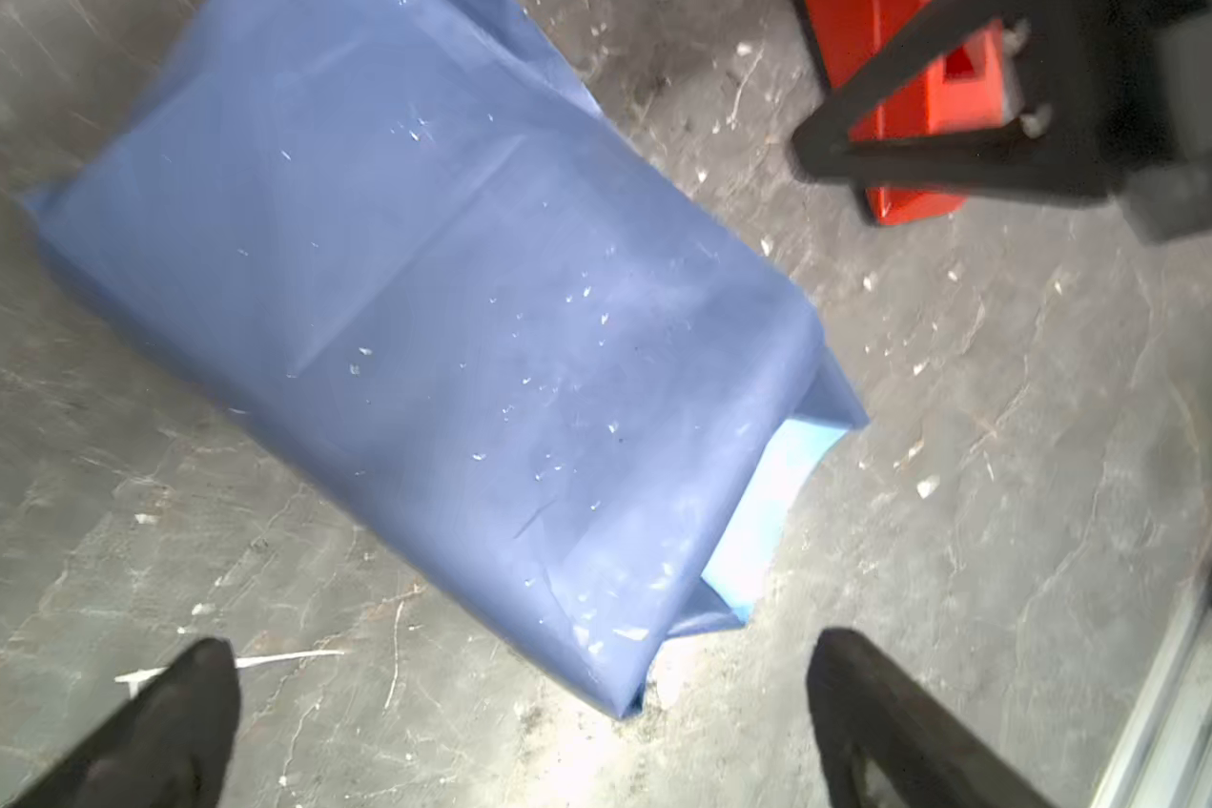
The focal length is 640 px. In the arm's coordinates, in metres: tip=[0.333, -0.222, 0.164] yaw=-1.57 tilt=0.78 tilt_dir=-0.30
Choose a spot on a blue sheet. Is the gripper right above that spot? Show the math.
Blue sheet: at (371, 226)
Where the gripper would land: (444, 601)
Gap right in the image ≈ -0.025 m
Gap up in the image ≈ 0.094 m
Image right, in the arm's axes = (cos(yaw), sin(yaw)) = (cos(-1.57), sin(-1.57)) = (0.001, -1.000)
Image up, in the arm's axes = (-sin(yaw), cos(yaw)) = (1.000, 0.001)
Move = gap right * image right + gap up * image up = -0.025 * (0.001, -1.000) + 0.094 * (1.000, 0.001) = (0.094, 0.025) m
Target = tip + move = (0.333, -0.222) + (0.094, 0.025) = (0.427, -0.197) m
Distance to move = sqrt(0.094^2 + 0.025^2) = 0.097 m
Lined up (within 0.02 m)? 0.097 >= 0.02, so no
